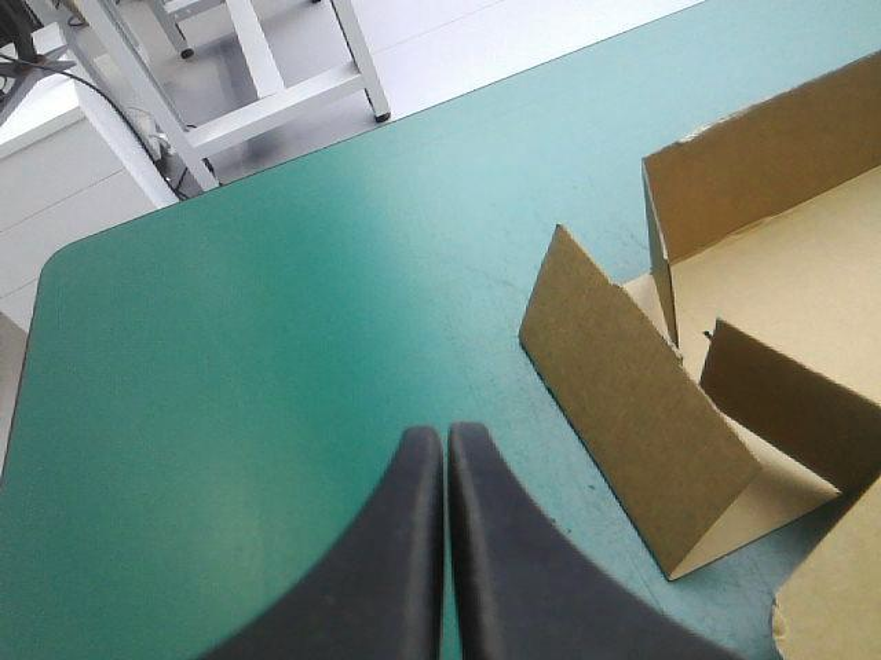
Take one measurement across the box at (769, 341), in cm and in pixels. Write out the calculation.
Real span: about 19.9 cm
Edge pixels: (674, 144), (841, 489)
Span in the image = sqrt((841 - 674)^2 + (489 - 144)^2) = 383 px
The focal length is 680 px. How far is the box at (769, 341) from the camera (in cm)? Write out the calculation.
Distance = focal length * real span / span in the image = 680 * 19.9 / 383 = 35.3 cm
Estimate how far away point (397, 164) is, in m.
0.615
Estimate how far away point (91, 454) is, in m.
0.484
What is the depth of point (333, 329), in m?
0.506
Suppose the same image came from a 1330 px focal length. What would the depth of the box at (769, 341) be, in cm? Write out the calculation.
Distance = focal length * real span / span in the image = 1330 * 19.9 / 383 = 69.1 cm
